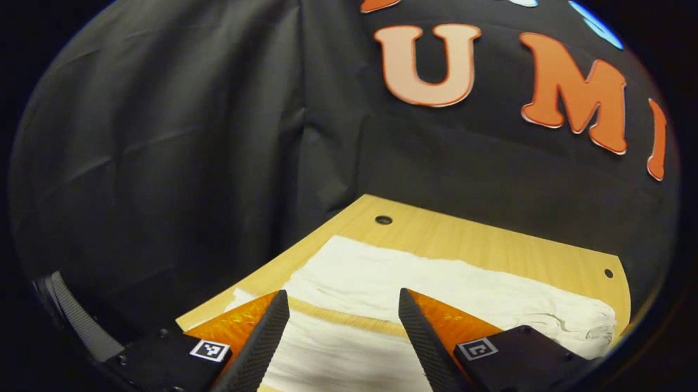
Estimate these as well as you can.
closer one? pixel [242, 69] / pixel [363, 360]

That's pixel [363, 360].

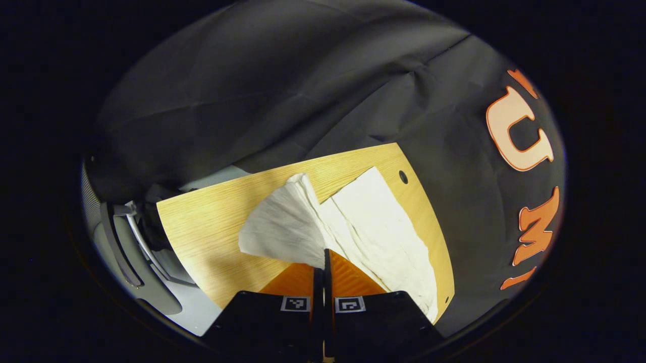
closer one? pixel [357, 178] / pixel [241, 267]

That's pixel [241, 267].

